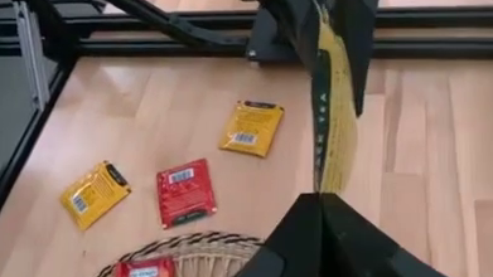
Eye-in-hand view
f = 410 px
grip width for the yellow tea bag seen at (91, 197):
0.075 meters
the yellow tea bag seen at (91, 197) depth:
0.505 meters
